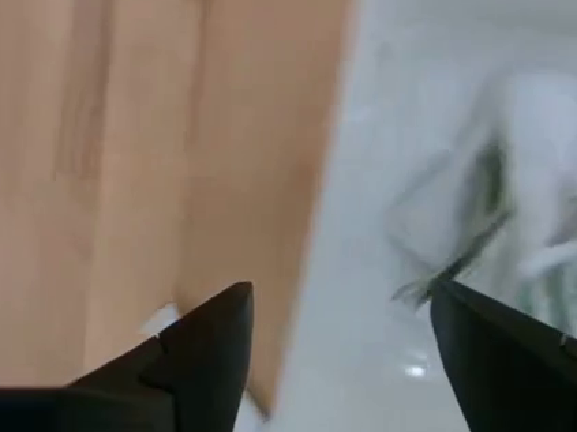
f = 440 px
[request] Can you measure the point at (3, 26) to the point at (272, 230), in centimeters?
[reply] 17 cm.
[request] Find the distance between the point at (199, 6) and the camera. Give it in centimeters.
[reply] 21 cm.
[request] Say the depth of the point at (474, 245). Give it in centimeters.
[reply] 19 cm.
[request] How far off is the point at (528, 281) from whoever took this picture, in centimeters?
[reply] 19 cm.
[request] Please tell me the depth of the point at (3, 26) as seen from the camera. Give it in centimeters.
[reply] 23 cm.
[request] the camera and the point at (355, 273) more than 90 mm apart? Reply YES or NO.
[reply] YES.
